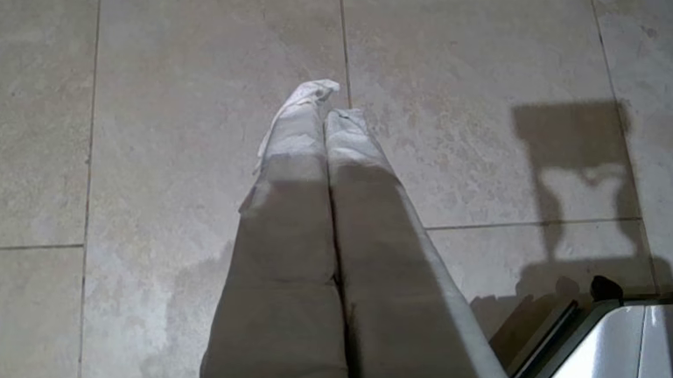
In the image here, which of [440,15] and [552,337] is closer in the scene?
[552,337]

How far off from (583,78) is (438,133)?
21.1cm

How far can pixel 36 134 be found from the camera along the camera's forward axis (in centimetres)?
72.6

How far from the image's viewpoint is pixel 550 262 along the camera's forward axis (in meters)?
0.734

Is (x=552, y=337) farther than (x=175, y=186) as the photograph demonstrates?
No

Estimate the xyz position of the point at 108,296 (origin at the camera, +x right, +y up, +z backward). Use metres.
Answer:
(-0.288, -0.135, -0.693)

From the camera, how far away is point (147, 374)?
26.75 inches

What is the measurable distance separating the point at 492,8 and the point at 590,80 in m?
0.163

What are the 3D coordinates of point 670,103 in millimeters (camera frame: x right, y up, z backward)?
(432, 113, -787)

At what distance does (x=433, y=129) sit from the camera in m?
0.766

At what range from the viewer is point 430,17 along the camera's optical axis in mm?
805

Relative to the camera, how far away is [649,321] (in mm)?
442

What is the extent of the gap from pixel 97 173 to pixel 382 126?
0.384m

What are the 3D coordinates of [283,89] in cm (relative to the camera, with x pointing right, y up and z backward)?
(-7.6, 13.6, -76.8)

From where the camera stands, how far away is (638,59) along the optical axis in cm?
80.0

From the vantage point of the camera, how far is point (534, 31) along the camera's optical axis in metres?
0.805

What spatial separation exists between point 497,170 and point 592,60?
207mm

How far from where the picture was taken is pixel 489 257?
732 millimetres

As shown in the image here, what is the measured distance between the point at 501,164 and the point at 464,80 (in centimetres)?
12.4

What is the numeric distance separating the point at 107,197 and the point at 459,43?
52.2 centimetres

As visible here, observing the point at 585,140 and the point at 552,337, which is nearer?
the point at 552,337
